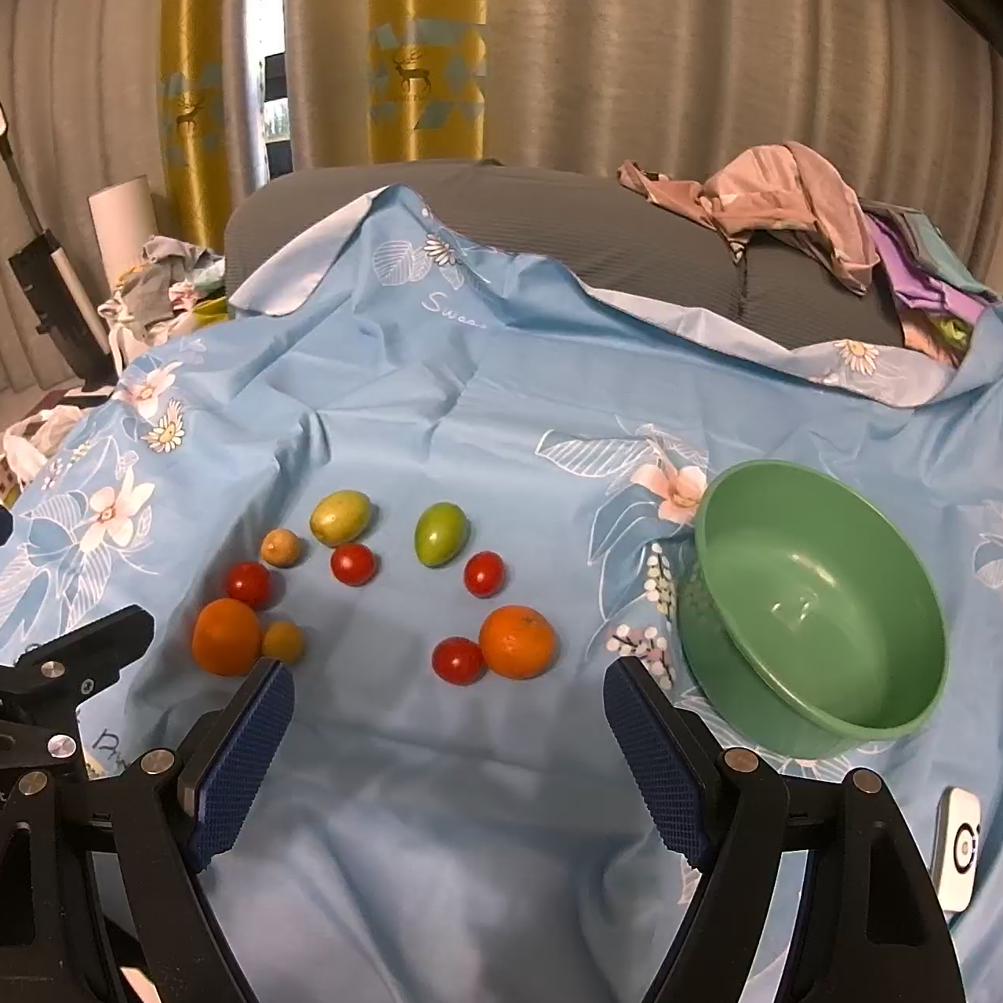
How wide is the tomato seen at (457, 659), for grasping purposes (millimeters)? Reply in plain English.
Measured across, the tomato seen at (457, 659) comes to 29 millimeters.

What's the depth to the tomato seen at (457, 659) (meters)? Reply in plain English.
The camera is separated from the tomato seen at (457, 659) by 0.256 meters.

